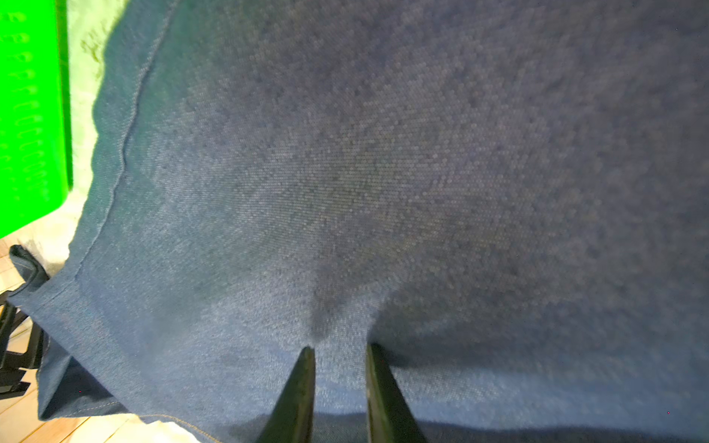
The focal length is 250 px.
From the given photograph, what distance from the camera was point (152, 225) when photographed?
0.122 metres

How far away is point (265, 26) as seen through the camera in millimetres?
66

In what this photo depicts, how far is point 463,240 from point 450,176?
17 millimetres

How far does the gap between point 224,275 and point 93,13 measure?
109 mm

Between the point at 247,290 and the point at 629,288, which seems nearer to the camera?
the point at 629,288

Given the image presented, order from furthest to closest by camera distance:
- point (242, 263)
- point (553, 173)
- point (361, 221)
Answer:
1. point (242, 263)
2. point (361, 221)
3. point (553, 173)

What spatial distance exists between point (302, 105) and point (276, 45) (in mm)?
16

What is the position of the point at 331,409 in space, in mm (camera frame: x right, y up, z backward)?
(-11, -82, -118)

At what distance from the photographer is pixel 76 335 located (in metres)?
0.222

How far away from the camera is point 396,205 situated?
7.2cm

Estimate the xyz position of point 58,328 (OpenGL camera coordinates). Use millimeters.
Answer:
(-284, -97, -225)

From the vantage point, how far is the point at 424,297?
7.9 centimetres

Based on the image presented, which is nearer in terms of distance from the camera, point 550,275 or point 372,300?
point 550,275

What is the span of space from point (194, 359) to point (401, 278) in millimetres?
151

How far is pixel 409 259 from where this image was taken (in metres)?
0.077

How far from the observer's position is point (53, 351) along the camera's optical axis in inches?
10.68

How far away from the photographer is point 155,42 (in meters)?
0.080

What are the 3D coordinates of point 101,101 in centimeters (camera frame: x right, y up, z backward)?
(-11.6, 5.2, -10.7)

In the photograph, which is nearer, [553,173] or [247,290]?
[553,173]

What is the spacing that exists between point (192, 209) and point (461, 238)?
0.339 feet

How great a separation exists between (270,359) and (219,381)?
58 mm

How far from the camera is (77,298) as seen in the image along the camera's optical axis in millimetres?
200

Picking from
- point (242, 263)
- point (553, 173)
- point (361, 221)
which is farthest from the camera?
point (242, 263)
